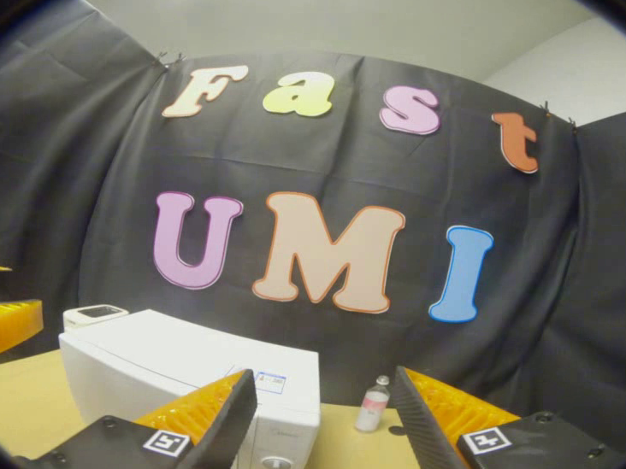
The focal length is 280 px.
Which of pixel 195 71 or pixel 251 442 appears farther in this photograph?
pixel 195 71

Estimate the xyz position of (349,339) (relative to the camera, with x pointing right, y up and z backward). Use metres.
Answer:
(0.100, -0.331, -0.703)

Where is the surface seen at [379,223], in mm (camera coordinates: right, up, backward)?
(183, 37, -742)

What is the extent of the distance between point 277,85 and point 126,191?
2.284 feet

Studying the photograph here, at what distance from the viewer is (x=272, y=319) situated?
0.729 metres

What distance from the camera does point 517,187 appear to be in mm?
718

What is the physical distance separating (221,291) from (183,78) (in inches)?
40.95

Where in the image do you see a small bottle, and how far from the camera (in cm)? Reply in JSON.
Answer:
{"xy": [371, 406], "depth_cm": 53.7}

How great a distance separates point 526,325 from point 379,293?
0.545 meters

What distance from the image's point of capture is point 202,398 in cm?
10.2

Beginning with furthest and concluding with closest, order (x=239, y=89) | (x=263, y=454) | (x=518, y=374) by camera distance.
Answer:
(x=239, y=89), (x=518, y=374), (x=263, y=454)

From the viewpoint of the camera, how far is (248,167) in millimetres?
809

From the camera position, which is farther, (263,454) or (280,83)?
(280,83)

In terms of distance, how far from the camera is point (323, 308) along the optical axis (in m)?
0.721

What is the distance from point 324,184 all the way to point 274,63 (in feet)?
2.172

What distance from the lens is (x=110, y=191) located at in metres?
0.829

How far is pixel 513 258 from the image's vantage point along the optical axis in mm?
687

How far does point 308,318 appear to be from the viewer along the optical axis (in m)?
0.721

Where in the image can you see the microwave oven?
(179,363)
